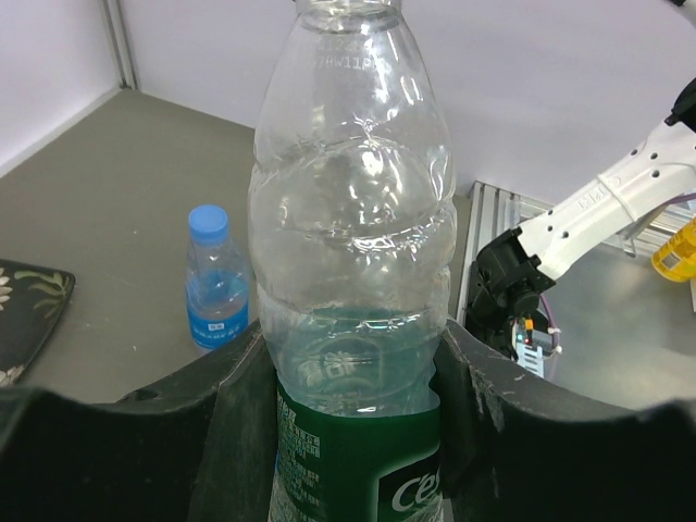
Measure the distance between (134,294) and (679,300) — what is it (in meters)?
0.861

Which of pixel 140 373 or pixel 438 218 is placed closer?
pixel 438 218

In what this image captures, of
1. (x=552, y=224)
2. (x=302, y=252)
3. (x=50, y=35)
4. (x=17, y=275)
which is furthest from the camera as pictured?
(x=50, y=35)

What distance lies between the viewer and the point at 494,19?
61.5 cm

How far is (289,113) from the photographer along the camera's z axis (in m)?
0.100

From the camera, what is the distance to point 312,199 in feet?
0.315

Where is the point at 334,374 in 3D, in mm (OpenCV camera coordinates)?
(-5, 26, 99)

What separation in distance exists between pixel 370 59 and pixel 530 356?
0.579m

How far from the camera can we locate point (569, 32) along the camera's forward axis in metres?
0.604

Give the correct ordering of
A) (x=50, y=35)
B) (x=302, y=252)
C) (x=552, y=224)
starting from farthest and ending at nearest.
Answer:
(x=50, y=35) > (x=552, y=224) > (x=302, y=252)

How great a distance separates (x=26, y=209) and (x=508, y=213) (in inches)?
30.37

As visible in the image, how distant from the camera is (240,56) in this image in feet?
2.484

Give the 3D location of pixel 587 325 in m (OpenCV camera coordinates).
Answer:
(0.361, 0.099, 0.649)

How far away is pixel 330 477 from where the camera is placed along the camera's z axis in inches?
4.00

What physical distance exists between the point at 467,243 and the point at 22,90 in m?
0.746

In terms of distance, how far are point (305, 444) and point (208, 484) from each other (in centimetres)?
3.9

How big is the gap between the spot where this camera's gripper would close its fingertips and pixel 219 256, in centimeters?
26.0

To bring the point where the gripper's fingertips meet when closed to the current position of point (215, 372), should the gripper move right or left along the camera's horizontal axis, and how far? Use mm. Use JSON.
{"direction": "left", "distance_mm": 30}

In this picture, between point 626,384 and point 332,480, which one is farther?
point 626,384

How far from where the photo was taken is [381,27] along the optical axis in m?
0.098

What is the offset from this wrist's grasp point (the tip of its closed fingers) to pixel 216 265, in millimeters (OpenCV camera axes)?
(-125, -15, 237)

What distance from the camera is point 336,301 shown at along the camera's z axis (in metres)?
0.098

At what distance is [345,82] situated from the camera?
0.315 ft

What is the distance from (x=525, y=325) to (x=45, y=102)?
850mm

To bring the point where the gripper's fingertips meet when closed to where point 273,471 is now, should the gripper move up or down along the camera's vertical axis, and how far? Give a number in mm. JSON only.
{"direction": "down", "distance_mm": 38}

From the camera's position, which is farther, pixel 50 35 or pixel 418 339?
pixel 50 35

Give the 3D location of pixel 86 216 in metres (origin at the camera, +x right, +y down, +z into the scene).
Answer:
(-0.386, -0.065, 0.607)
